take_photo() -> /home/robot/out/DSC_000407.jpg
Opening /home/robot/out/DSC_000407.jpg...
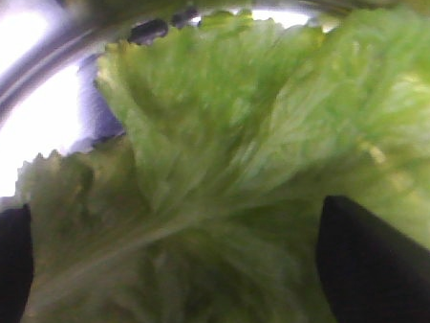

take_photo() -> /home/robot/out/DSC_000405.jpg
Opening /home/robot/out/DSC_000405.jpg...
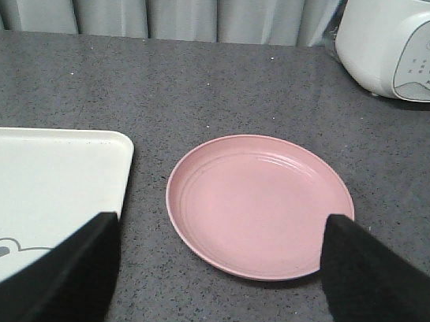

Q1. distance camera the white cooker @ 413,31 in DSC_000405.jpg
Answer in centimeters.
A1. 50.9 cm

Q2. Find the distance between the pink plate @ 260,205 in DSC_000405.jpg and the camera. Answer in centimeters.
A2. 43.2 cm

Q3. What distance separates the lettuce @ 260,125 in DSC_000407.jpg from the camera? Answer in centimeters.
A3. 12.9 cm

